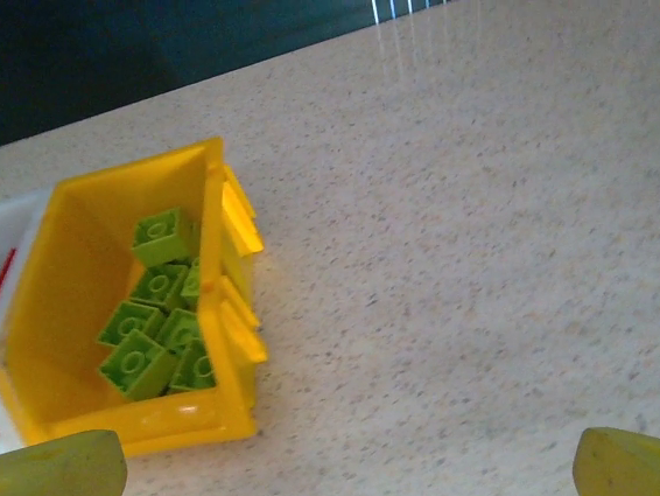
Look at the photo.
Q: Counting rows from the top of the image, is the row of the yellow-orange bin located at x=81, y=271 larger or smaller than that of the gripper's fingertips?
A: The row number is smaller for the yellow-orange bin located at x=81, y=271.
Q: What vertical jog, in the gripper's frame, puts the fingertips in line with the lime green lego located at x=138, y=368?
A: Shift 0.081 metres down.
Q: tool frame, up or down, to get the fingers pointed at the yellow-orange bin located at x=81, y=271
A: Move the gripper down.
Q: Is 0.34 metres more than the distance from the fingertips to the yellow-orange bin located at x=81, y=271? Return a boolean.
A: true
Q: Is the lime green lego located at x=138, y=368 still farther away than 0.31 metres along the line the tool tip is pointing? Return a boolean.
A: false
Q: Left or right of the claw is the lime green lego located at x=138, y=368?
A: I'm going with left.
